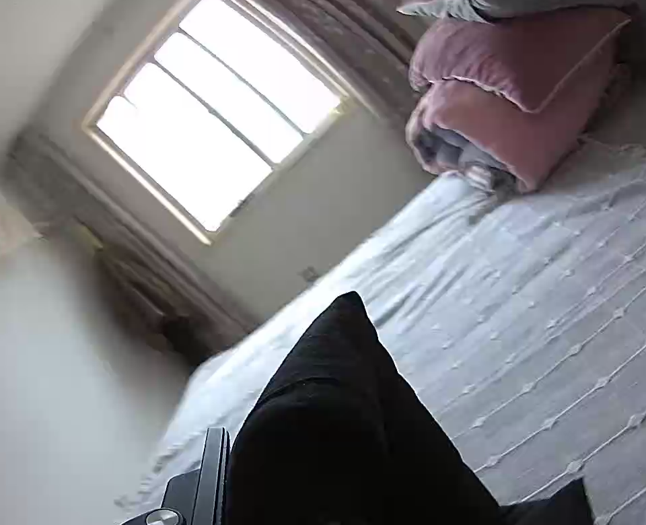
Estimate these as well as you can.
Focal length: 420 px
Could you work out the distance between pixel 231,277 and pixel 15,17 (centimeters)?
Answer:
220.5 centimeters.
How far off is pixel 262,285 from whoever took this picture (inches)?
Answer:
106.1 inches.
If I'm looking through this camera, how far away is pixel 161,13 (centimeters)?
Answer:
233.7 centimeters.
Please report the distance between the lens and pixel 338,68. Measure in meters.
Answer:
2.217 meters.
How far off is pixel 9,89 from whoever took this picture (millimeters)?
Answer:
1976 millimeters.
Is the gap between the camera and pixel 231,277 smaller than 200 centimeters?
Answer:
Nope.
